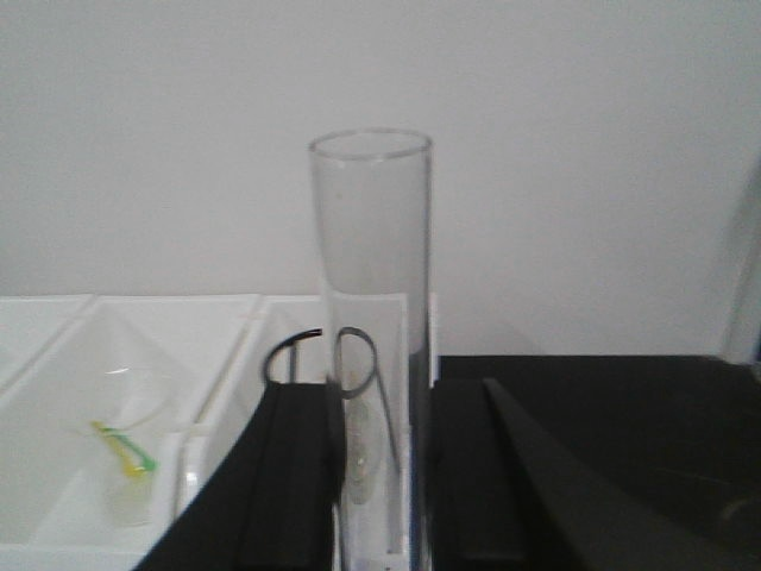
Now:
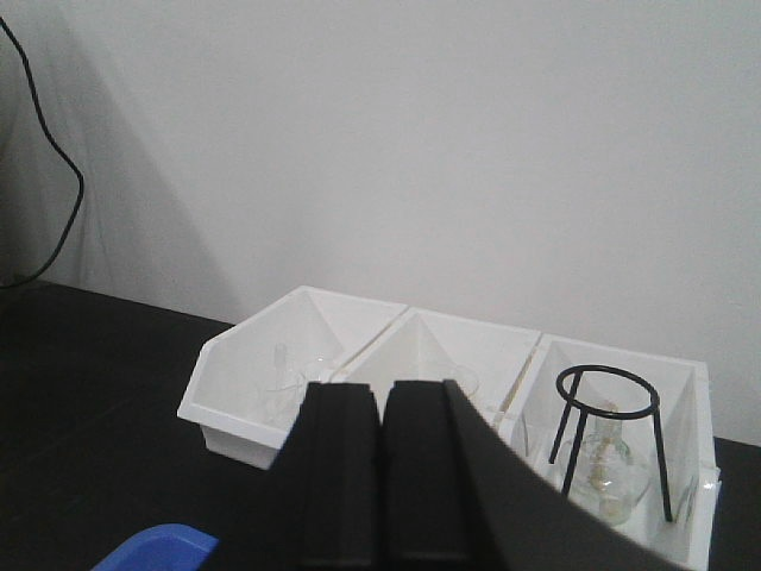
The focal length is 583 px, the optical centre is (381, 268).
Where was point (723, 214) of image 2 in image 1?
[424, 128]
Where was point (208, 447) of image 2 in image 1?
out of view
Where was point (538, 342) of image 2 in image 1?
[254, 309]
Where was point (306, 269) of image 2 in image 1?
out of view
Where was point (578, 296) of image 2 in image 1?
[298, 243]
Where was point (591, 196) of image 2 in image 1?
[285, 125]
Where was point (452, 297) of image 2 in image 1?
[156, 270]
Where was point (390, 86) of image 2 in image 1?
out of view
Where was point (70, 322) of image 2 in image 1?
out of view
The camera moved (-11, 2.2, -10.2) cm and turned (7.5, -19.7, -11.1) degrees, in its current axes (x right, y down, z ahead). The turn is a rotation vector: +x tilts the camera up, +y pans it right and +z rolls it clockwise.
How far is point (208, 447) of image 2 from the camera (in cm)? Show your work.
In image 1: out of view, so can't triangulate
Depth ≈ 62.1 cm
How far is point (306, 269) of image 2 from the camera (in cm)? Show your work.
In image 1: out of view, so can't triangulate
Depth ≈ 83.1 cm
